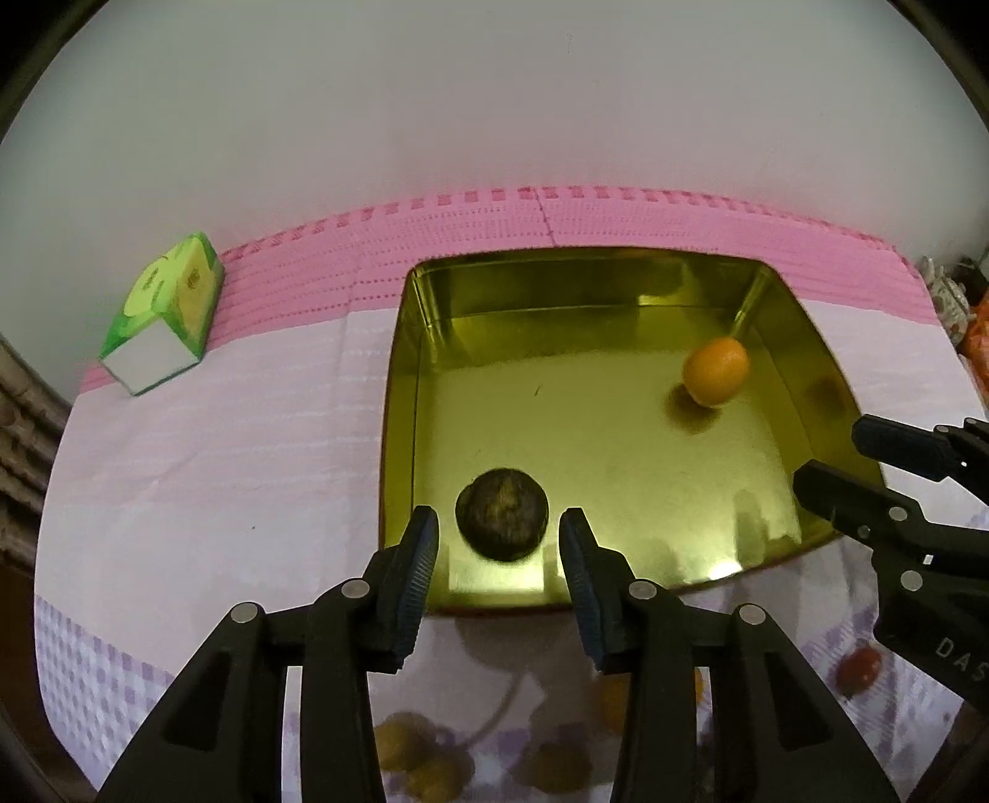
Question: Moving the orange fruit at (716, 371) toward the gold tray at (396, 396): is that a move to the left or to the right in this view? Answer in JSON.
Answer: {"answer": "left"}

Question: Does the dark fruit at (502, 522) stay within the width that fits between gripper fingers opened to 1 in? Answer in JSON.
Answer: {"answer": false}

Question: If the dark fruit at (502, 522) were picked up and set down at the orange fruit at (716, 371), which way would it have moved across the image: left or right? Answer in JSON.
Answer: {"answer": "right"}

